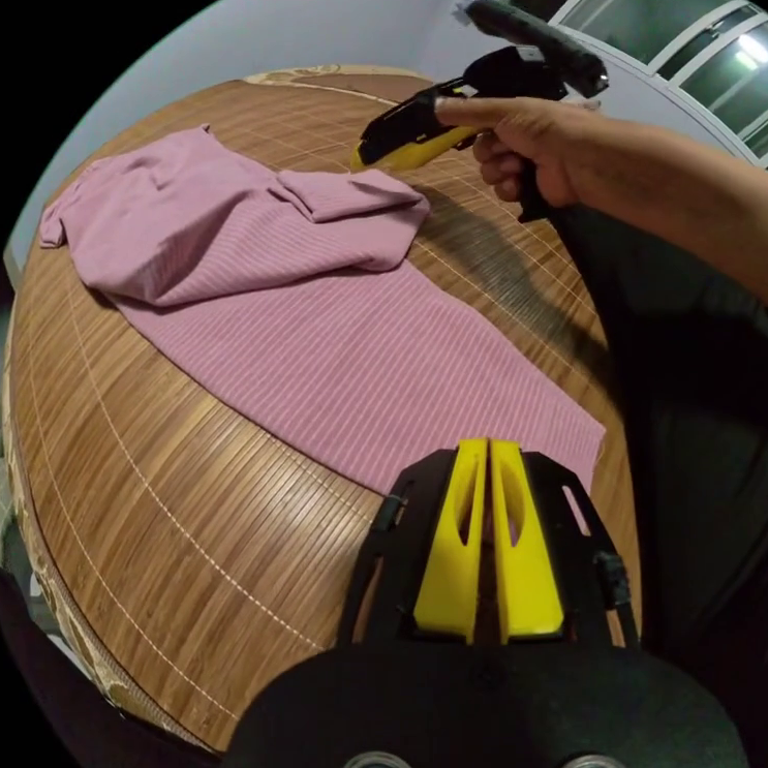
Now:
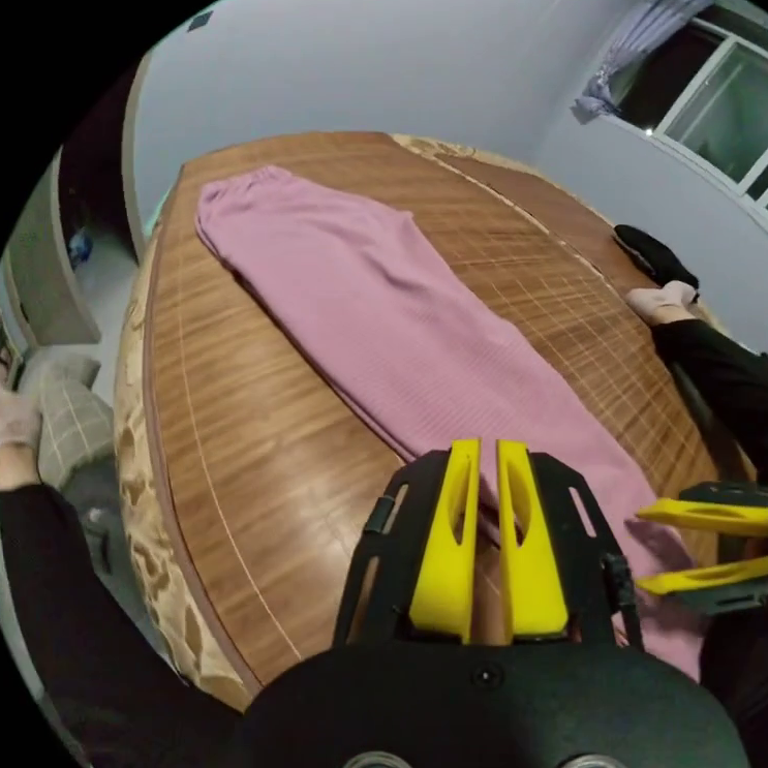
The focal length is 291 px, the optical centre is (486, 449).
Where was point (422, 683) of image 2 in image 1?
on the gripper
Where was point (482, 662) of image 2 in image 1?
on the gripper
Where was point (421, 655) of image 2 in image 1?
on the gripper
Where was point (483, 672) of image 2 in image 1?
on the gripper
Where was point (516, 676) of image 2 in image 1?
on the gripper
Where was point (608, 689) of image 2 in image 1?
on the gripper
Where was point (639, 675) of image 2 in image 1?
on the gripper
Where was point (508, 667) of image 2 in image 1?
on the gripper
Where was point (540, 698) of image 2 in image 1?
on the gripper
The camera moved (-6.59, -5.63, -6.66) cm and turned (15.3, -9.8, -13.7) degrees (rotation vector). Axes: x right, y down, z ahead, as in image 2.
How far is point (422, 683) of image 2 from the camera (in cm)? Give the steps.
Same point in image 1: it moves with the camera, so can't triangulate
Estimated depth ≈ 4.4 cm
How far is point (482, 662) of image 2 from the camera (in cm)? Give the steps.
Same point in image 1: it moves with the camera, so can't triangulate
Estimated depth ≈ 4.8 cm
